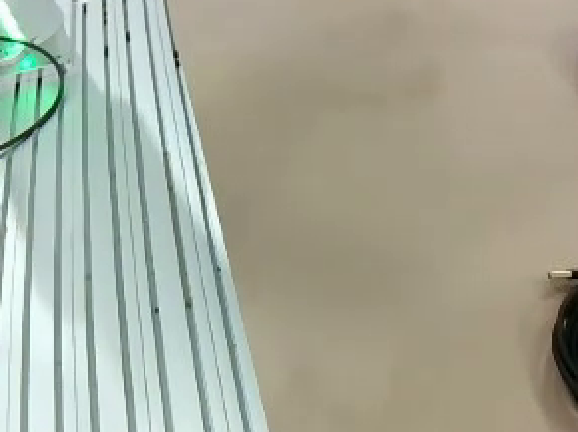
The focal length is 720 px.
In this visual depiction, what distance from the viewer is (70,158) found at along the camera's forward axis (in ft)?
2.51

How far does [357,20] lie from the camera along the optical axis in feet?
2.09

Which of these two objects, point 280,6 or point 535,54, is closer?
point 535,54

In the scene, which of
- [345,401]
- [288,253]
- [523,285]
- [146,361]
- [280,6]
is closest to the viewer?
[345,401]

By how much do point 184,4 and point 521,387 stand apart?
0.49 metres

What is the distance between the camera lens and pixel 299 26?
0.64 metres

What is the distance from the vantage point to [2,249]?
67.9 cm

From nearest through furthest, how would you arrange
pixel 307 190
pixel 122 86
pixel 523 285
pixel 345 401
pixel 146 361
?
pixel 345 401 → pixel 523 285 → pixel 307 190 → pixel 146 361 → pixel 122 86

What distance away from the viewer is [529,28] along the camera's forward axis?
61.6 cm

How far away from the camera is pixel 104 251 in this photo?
664 mm

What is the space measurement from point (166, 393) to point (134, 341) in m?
0.06

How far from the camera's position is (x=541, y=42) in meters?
0.60

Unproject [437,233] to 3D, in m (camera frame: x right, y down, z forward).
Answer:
(0.096, 0.011, 0.458)

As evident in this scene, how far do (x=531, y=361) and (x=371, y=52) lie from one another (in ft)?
1.03

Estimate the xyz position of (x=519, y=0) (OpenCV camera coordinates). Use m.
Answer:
(0.222, -0.207, 0.648)

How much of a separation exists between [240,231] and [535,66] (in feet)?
0.96

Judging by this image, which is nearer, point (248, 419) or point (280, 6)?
point (248, 419)

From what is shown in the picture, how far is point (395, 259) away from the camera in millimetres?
446

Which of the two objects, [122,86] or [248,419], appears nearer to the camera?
[248,419]

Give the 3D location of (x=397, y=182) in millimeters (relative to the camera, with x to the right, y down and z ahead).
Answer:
(75, -24, 493)

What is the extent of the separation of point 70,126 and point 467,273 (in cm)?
53.3

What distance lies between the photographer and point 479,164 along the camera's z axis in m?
0.50

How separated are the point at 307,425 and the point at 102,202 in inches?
16.25
